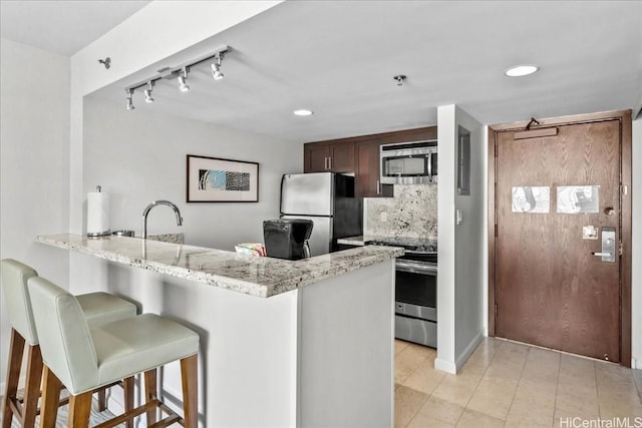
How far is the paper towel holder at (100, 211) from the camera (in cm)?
239.5
